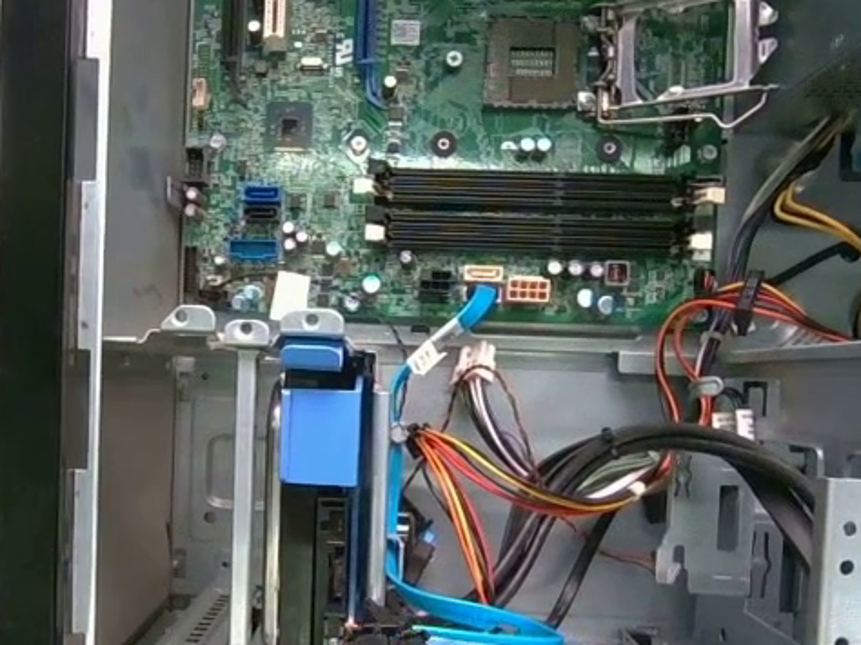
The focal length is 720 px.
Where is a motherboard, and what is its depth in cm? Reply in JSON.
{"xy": [398, 148], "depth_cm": 32.7}
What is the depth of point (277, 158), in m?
0.332
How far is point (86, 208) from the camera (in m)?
0.188
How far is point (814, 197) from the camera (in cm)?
32.6
